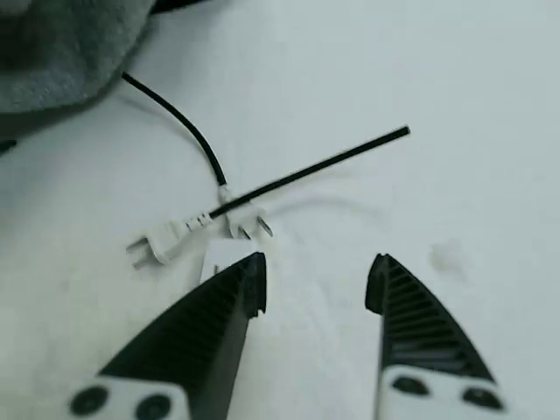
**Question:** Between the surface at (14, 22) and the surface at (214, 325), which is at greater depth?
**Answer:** surface at (14, 22)

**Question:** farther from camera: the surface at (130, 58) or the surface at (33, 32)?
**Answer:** surface at (130, 58)

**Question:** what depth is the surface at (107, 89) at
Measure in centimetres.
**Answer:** 32.1

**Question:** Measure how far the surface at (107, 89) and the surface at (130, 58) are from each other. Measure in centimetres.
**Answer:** 3.9

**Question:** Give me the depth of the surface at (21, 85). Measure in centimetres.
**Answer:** 25.4

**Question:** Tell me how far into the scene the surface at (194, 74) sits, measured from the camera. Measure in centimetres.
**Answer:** 32.0

